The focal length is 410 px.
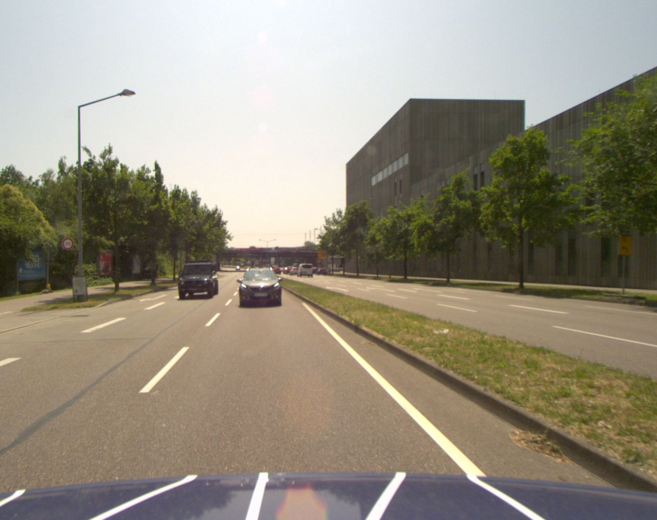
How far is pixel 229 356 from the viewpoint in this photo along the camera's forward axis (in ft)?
24.5

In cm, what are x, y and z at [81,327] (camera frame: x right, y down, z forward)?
(-754, 204, 1112)

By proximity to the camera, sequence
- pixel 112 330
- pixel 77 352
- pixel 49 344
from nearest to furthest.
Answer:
pixel 77 352
pixel 49 344
pixel 112 330

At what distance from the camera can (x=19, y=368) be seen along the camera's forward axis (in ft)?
21.0

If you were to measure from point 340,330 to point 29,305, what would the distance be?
53.5 feet

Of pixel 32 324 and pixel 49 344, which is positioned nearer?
pixel 49 344

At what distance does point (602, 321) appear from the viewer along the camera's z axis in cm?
1339

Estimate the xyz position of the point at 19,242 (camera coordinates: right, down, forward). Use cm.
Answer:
(-2011, -113, 2331)

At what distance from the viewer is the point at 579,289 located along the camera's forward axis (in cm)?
2858

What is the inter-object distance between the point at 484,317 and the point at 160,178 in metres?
28.6

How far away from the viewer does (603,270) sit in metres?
31.9

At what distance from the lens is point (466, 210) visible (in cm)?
3609

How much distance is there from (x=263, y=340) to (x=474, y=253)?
42.2 metres

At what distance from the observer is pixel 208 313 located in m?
14.3

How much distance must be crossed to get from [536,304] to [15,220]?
95.6 ft

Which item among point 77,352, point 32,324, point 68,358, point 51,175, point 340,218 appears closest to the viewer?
point 68,358

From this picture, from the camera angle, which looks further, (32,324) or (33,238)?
(33,238)

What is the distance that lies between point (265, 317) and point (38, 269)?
25.2 meters

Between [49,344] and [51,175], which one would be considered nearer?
[49,344]

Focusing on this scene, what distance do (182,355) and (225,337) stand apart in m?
2.06

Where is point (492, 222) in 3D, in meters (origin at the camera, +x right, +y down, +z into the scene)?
(10.69, -2.50, 29.96)

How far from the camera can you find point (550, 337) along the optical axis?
9.79 meters

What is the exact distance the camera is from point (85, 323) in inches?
465
